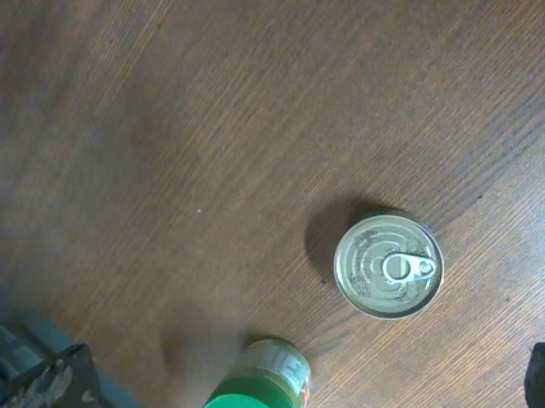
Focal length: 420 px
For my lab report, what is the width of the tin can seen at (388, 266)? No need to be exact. 8 cm
